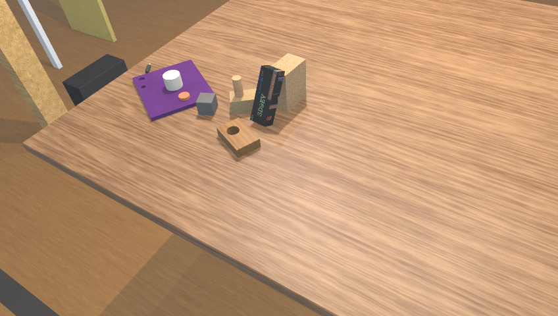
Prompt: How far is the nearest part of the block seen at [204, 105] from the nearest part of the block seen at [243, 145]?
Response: 6.6 cm.

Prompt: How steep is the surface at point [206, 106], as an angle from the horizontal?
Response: 88°.

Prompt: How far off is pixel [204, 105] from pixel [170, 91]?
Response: 13.6 cm.

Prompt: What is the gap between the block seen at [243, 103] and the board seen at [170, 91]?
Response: 4.6 cm.

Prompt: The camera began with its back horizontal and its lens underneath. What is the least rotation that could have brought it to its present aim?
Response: 44°.

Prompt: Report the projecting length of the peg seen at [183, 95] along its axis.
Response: 0.7 cm.

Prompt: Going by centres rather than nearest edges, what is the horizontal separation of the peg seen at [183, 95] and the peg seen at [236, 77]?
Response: 14.5 cm.

